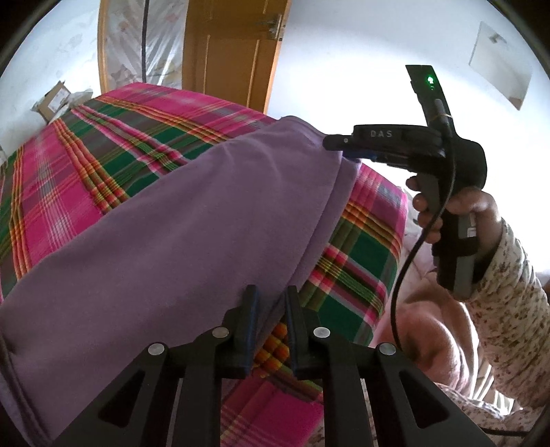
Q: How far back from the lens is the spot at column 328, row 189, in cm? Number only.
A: 19.5
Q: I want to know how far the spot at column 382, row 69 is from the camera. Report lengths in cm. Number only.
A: 81.8
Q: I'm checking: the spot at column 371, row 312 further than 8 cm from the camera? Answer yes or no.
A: yes
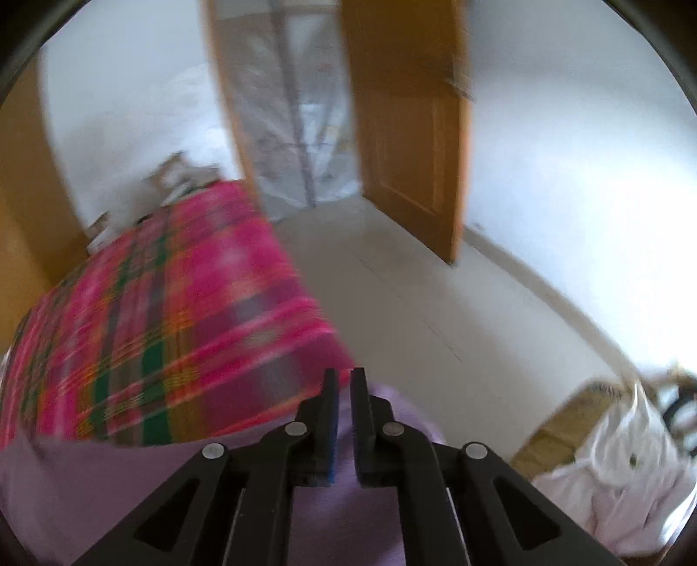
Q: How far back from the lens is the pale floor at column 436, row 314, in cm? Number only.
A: 108.9
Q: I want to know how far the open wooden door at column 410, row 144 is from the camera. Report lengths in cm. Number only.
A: 114.3
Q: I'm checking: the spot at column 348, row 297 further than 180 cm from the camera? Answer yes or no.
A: no
